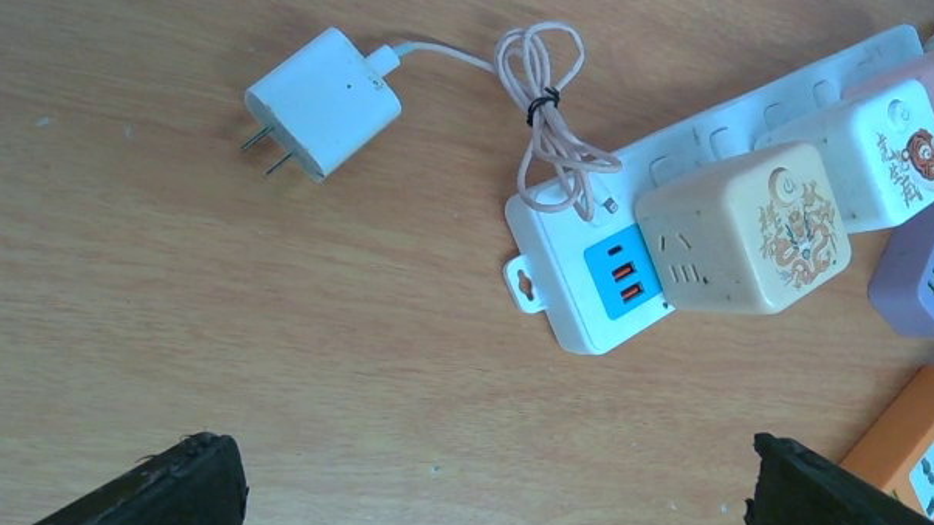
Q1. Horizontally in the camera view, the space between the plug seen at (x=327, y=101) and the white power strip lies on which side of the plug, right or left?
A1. right

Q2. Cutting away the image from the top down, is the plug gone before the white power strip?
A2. yes

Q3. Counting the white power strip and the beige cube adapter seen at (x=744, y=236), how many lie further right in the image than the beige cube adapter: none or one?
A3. none

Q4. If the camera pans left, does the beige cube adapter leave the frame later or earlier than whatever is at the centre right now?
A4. earlier

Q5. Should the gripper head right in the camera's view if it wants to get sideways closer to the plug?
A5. no

